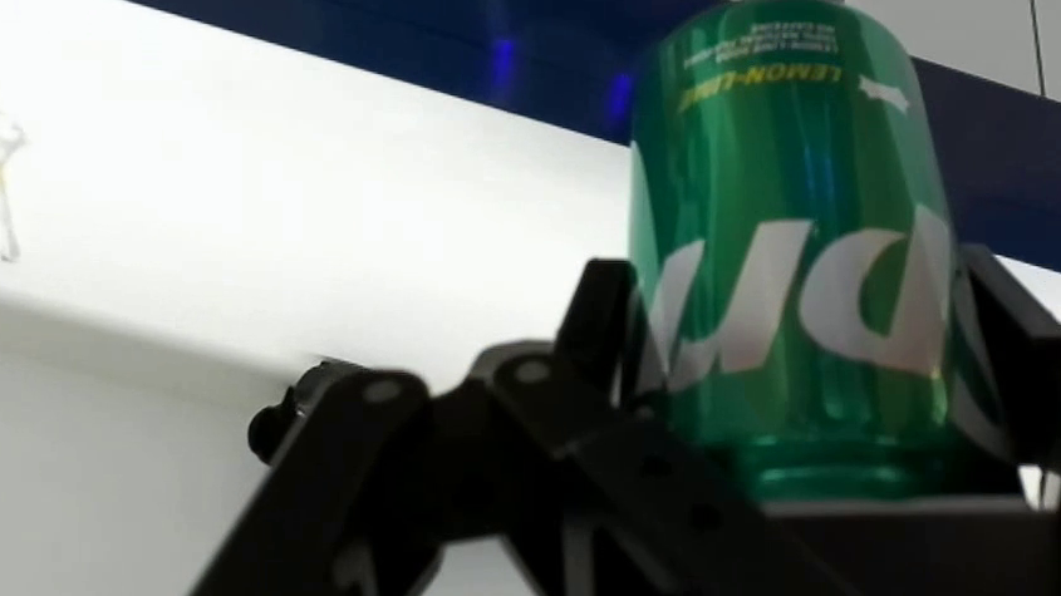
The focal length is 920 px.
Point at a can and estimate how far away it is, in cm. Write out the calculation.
Position in the image: (794, 161)
Opposite edges: (636, 302), (949, 222)
Span in the image = √((949 - 636)² + (302 - 222)²) = 323 px
True span ≈ 5.1 cm
Depth = focal length · true span / span in the image = 920 · 5.1 / 323 = 14.5 cm
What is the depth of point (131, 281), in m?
0.401
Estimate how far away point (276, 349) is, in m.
0.433
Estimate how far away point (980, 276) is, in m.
0.143
